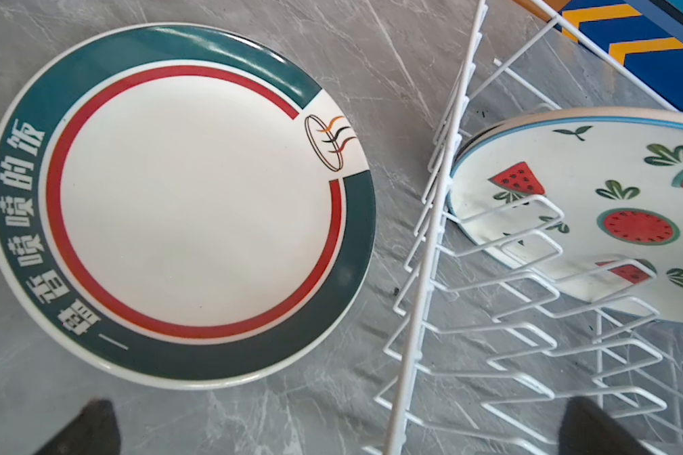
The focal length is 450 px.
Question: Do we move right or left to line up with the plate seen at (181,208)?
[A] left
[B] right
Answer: [A]

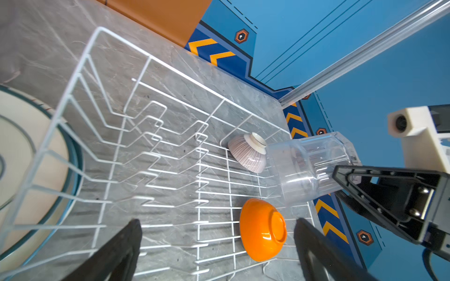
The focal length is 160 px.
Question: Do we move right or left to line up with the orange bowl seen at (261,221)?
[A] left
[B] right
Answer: [B]

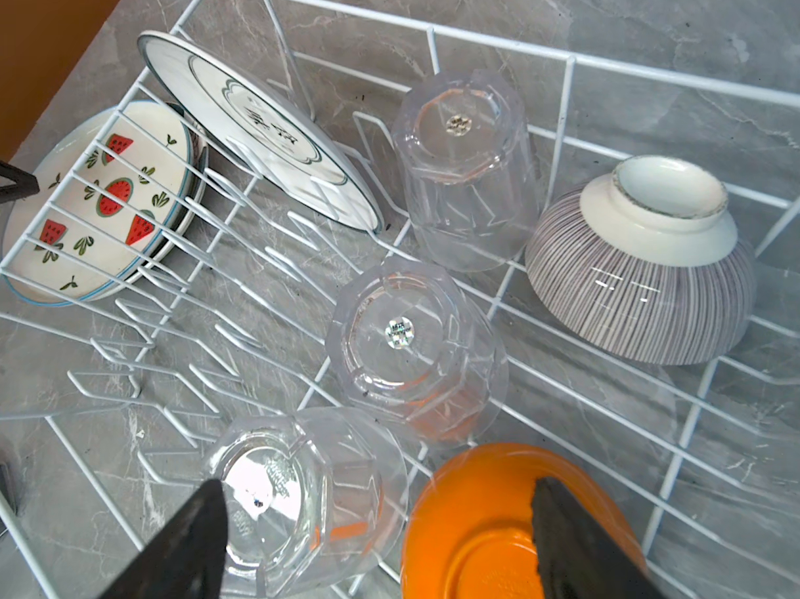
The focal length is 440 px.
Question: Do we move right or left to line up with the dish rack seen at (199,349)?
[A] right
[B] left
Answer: [B]

